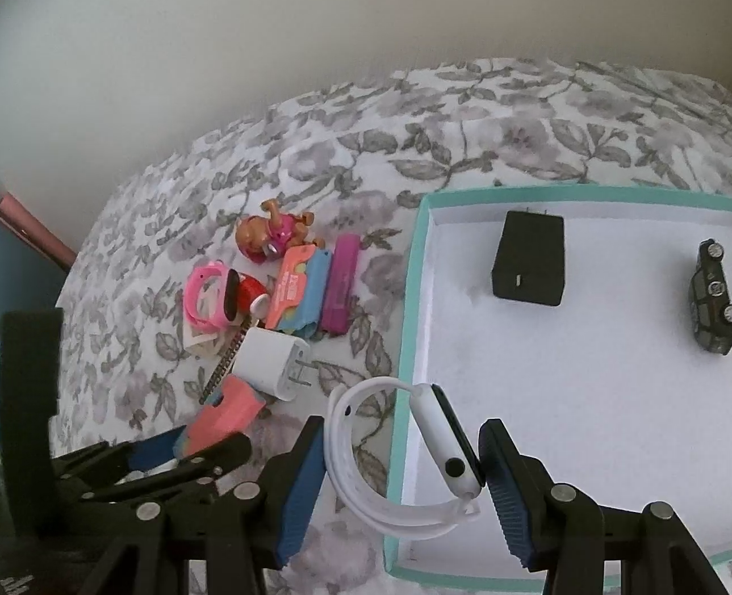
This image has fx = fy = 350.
The 3D distance between the point at (418, 287) and the point at (368, 124) comes to 0.25 m.
Of the point at (687, 202) and the point at (368, 124), the camera is farther from the point at (368, 124).
Judging by eye, the point at (242, 209) is 0.36 m from the camera.
The point at (466, 544) and the point at (404, 263) differ in depth, and the closer of them is the point at (466, 544).
